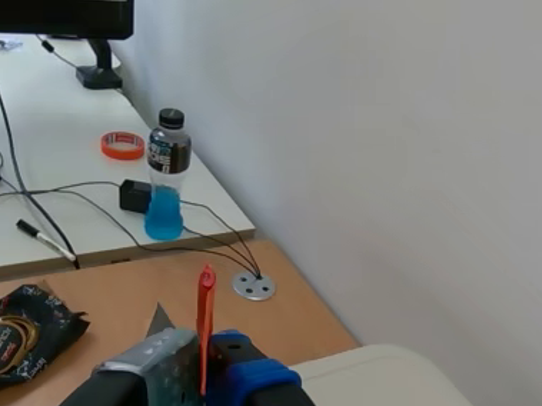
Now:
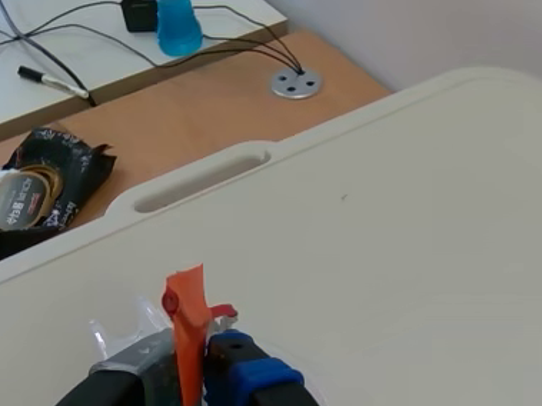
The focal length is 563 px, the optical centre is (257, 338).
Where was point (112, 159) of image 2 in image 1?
[86, 324]
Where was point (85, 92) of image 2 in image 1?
[72, 255]
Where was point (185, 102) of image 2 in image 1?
[158, 282]
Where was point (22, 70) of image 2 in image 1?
[20, 223]
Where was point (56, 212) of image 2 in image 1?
[26, 363]
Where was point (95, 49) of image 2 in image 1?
[88, 218]
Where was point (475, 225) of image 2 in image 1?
out of view
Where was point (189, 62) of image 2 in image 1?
[167, 250]
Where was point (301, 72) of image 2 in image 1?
[259, 277]
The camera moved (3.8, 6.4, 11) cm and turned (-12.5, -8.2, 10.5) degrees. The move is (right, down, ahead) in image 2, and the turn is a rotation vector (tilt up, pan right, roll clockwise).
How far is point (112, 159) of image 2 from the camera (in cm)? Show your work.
Match in image 1: (86, 324)
Lens distortion: small
With the camera's turn undone = (86, 324) rotated by (12.5, 8.2, -10.5) degrees = (157, 226)
Parallax in y = 226 − 159 = 67 px
Pixels from centre = 226 − 338 = -112 px
Depth = (focal length × move down − pixels from centre × move ahead) / parallax = (563 × 6.4 − (-112) × 11) / 67 = (3603.2 − (-1232)) / 67 = 4835.2 / 67 = 72.2 cm
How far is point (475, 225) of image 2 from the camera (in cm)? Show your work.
Match in image 1: out of view, so can't triangulate
Estimated depth ≈ 35.0 cm
